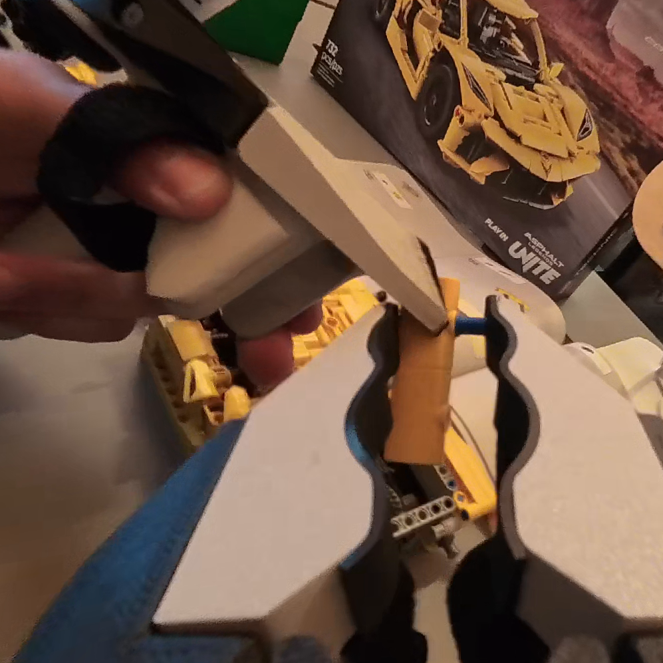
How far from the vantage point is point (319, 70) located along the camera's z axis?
638mm

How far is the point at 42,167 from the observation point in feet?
0.490

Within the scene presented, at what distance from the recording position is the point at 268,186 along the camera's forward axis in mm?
142

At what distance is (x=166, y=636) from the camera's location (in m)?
0.065

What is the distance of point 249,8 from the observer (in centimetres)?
57.6

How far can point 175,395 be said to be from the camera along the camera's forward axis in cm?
27.1

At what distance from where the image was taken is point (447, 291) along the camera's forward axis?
0.135 metres
